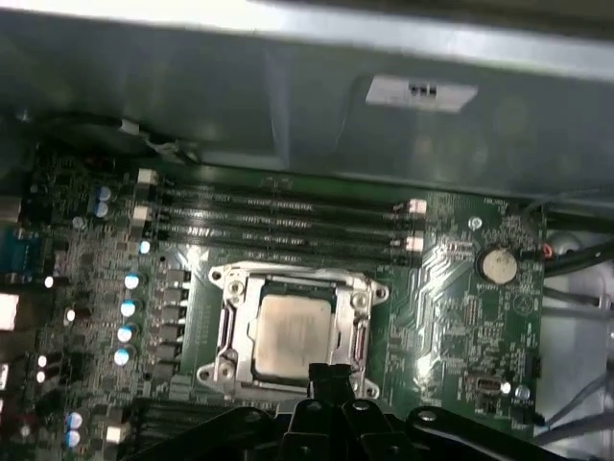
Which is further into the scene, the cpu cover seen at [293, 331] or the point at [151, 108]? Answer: It would be the cpu cover seen at [293, 331].
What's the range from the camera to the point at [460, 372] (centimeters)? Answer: Roughly 21.7 cm from the viewpoint.
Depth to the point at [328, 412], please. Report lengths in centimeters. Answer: Around 10.8 cm.
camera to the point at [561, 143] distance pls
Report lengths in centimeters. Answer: That's 13.5 cm.
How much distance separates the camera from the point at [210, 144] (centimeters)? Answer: I'd say 20.1 cm.
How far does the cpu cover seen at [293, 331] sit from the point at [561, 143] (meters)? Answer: Straight line: 0.149 m.
